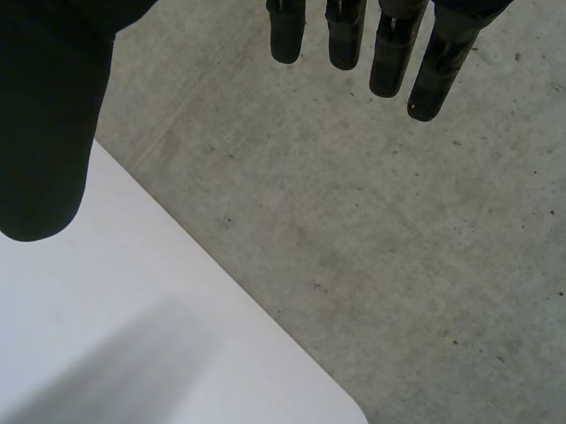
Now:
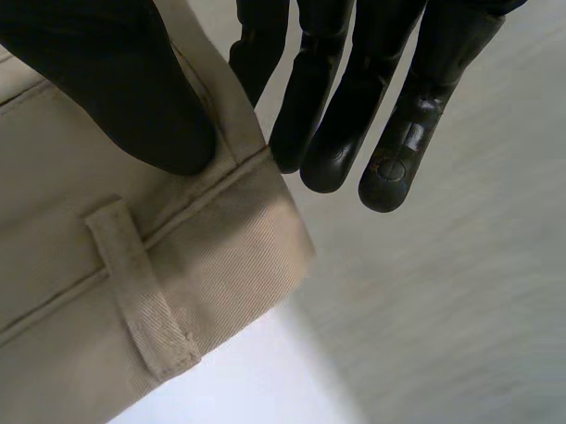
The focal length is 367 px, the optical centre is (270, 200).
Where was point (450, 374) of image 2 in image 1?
[448, 316]
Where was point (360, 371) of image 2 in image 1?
[368, 333]
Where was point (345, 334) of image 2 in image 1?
[347, 303]
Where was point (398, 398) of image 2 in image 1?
[408, 350]
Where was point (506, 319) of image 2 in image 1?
[484, 254]
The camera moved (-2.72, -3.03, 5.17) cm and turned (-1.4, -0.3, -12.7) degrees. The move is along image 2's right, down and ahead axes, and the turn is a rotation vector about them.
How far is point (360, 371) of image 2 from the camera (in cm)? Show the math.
Same point in image 1: (368, 333)
Lens distortion: small
With the camera's turn undone = (368, 333) rotated by (1.4, 0.3, 12.7) degrees = (339, 341)
Parallax in y = 341 - 371 = -30 px
Pixels from centre = 341 - 200 = 141 px
Depth = (focal length × move down - pixels from centre × move ahead) / parallax = (367 × (-3.03) - 141 × 5.17) / (-30) = (-1112.01 - 728.97) / (-30) = -1840.98 / (-30) = 61.4 cm
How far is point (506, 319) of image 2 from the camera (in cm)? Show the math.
Same point in image 1: (484, 254)
Lens distortion: small
With the camera's turn undone = (484, 254) rotated by (1.4, 0.3, 12.7) degrees = (469, 291)
Parallax in x = 469 - 506 = -37 px
Pixels from centre = 469 - 270 = 199 px
Depth = (focal length × move right - pixels from centre × move ahead) / parallax = (367 × (-2.72) - 199 × 5.17) / (-37) = (-998.24 - 1028.83) / (-37) = -2027.07 / (-37) = 54.8 cm
